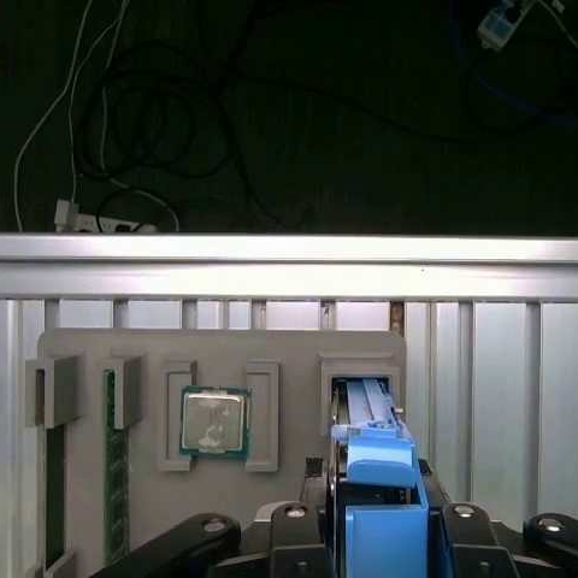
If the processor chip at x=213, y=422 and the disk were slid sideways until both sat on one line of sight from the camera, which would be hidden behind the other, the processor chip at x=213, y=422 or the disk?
the processor chip
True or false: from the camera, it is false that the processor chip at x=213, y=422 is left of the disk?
false
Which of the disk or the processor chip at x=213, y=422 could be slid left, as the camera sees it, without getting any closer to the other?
the processor chip
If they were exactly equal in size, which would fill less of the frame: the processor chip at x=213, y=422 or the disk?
the processor chip
